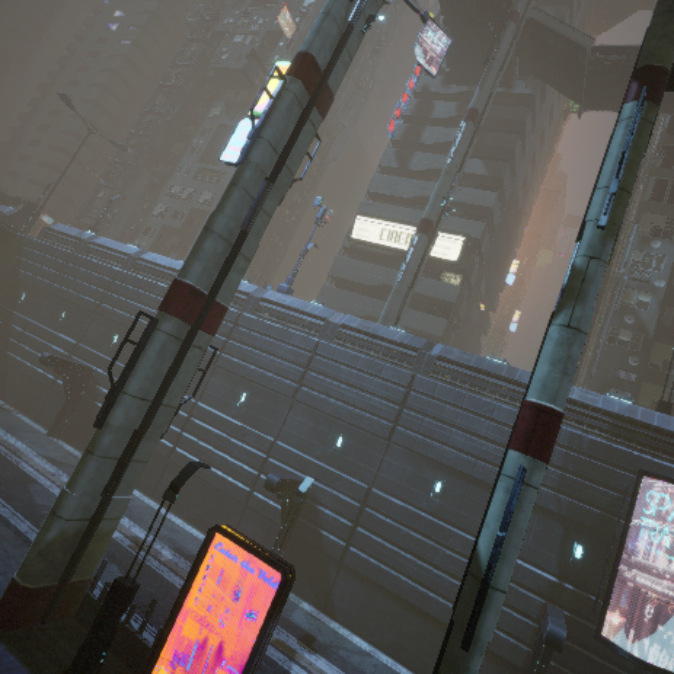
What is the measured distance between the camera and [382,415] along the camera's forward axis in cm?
2392

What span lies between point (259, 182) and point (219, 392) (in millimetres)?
16072

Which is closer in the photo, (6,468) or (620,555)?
(620,555)

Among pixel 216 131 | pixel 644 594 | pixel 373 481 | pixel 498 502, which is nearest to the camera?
pixel 498 502

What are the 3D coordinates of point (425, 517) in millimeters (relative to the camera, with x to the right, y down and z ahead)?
(4132, 8224, 21639)

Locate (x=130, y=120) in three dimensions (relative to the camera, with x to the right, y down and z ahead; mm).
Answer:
(-33874, -35927, 76842)

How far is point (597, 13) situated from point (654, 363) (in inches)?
1819

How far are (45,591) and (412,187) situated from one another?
37.9 m

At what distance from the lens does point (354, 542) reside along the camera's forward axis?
22534 millimetres

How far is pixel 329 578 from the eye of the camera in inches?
892

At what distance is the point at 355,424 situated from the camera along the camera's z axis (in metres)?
24.3

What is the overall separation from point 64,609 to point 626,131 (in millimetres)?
19707

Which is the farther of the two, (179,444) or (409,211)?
(409,211)

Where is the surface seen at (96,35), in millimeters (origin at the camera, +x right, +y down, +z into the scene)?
(-40492, -51206, 78530)

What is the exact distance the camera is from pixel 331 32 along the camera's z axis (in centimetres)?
1611

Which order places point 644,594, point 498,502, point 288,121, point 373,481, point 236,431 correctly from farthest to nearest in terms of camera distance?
point 236,431
point 373,481
point 644,594
point 288,121
point 498,502

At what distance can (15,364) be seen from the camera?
35.9 meters

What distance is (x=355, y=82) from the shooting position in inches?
2477

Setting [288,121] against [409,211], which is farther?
[409,211]

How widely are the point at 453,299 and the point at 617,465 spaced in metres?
19.5

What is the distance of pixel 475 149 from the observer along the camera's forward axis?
41.1 meters

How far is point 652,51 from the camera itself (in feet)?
36.1

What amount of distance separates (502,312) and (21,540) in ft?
225
